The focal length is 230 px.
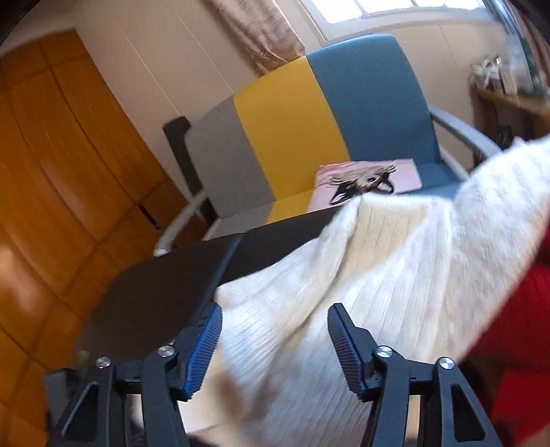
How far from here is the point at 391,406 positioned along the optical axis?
0.143 ft

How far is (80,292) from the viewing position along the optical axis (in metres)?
0.831

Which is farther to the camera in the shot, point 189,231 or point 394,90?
point 189,231

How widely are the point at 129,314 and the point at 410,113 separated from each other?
110.0 centimetres

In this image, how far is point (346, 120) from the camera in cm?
74.3

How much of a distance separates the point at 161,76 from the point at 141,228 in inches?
38.96

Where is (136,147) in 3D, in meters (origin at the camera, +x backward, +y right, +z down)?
(-1.348, -0.983, -0.576)

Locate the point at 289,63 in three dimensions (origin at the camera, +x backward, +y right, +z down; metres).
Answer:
(-0.725, 0.058, -0.632)

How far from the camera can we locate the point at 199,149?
1.060 metres

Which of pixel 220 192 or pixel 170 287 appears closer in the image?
pixel 170 287

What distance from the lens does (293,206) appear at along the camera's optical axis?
0.911 metres

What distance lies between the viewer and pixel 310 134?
2.680 feet

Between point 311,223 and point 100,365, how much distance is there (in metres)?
0.381

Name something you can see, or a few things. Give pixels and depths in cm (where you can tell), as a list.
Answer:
- red garment [538,302]
- folded pink cat-print garment [369,178]: 68.1 cm
- window [384,4]
- sweater [348,268]

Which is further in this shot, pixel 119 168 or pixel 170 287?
pixel 119 168

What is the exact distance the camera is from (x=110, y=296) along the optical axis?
2.307 feet

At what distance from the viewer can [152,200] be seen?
55.04 inches

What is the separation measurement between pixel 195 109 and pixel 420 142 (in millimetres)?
1161
